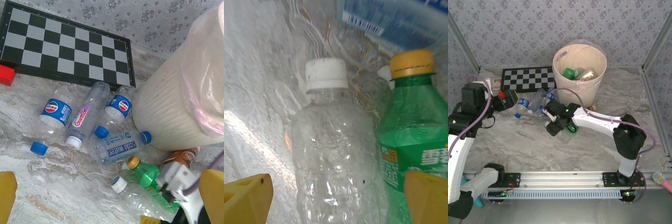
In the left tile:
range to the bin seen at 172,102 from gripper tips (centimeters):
32
